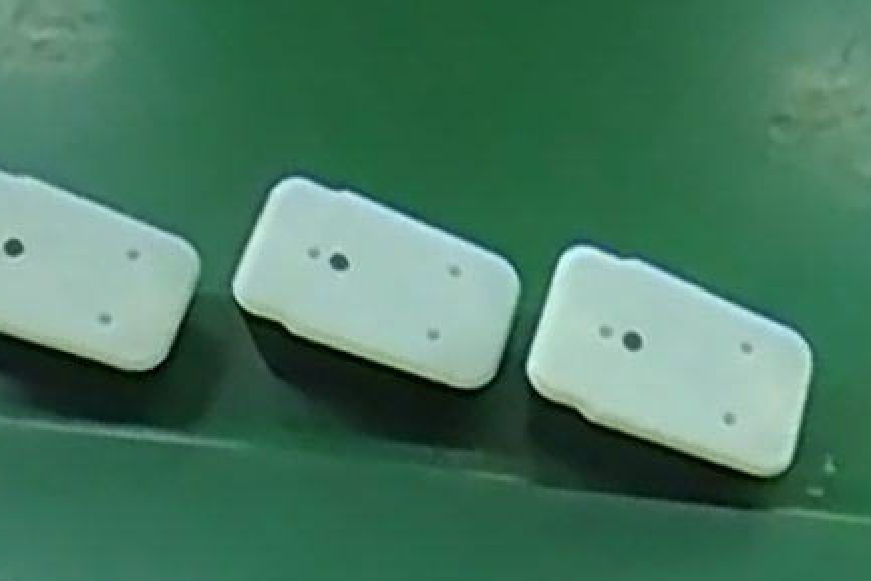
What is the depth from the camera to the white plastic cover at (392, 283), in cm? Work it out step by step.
Opposite edges: (251, 235), (510, 332)
True span across the line of sight ≈ 6.9 cm
Span in the image = √((510 - 251)² + (332 - 235)²) = 277 px
Focal length ≈ 1550 px
Depth = focal length · true span / span in the image = 1550 · 6.9 / 277 = 38.6 cm
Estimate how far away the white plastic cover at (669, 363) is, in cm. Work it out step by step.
Opposite edges: (539, 318), (805, 406)
True span across the line of sight ≈ 6.8 cm
Span in the image = √((805 - 539)² + (406 - 318)²) = 280 px
Depth = focal length · true span / span in the image = 1550 · 6.8 / 280 = 37.6 cm
